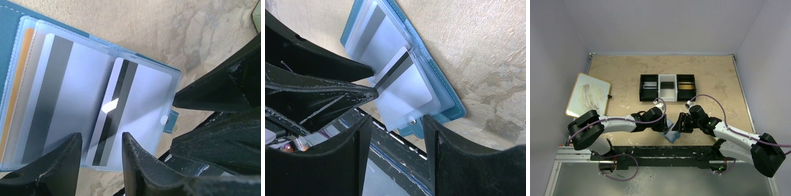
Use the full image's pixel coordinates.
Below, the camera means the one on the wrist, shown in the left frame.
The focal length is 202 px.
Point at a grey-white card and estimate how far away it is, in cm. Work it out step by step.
Pixel: (60, 96)
Opposite edges: (29, 96), (96, 117)
Size in the image = sqrt((96 - 29)^2 + (117 - 96)^2) = 70 px
Actual size: about 4.9 cm
Depth = focal length * actual size / size in the image = 202 * 4.9 / 70 = 14.1 cm
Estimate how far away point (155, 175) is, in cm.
7.3
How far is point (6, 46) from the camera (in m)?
0.114
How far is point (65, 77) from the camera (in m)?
0.131
